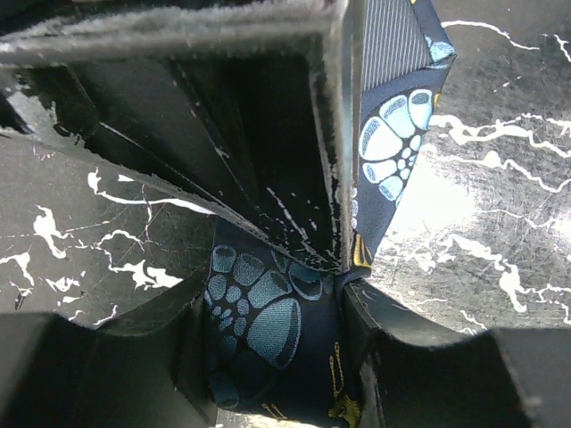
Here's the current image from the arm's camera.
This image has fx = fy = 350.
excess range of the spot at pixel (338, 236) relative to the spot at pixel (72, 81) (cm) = 3.3
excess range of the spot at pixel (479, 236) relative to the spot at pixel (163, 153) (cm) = 8.7
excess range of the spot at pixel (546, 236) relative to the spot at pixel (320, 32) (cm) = 11.6
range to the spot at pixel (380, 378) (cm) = 7.1
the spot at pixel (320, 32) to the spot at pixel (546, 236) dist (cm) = 16.6
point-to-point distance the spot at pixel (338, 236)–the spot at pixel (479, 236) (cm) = 10.1
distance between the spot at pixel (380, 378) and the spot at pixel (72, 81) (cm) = 7.8
